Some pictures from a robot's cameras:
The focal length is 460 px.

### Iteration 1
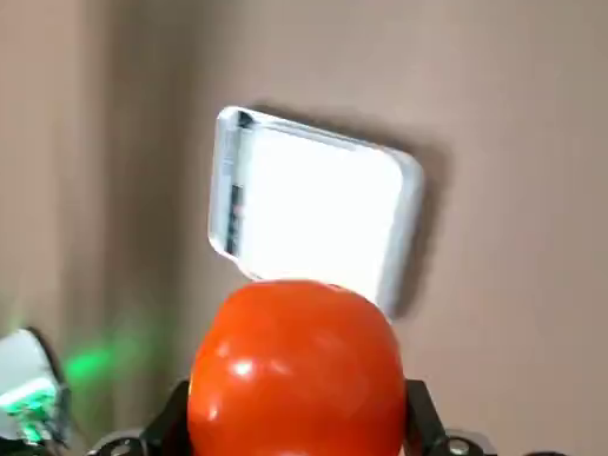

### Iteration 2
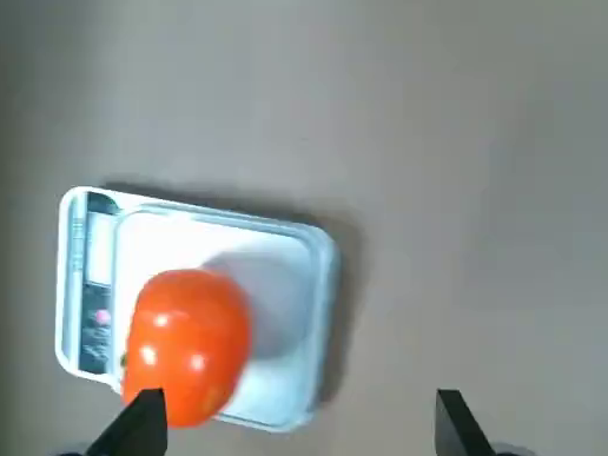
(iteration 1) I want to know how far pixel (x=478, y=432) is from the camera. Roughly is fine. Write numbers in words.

Thirty-five centimetres

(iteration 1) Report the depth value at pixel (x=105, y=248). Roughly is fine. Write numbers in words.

Sixty-four centimetres

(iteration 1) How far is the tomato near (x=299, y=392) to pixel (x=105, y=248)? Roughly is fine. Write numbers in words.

Fifty-nine centimetres

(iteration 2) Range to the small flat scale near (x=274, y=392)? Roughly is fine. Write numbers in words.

Thirty-one centimetres

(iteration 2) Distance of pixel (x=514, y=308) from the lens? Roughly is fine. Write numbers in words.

Thirty centimetres

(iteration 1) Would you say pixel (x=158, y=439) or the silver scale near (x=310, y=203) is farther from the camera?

The silver scale near (x=310, y=203)

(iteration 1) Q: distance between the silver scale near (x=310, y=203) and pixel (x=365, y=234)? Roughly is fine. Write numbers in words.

Five centimetres

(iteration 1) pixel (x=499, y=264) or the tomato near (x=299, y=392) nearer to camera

The tomato near (x=299, y=392)

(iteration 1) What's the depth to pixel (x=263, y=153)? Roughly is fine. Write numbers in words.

Thirty-nine centimetres

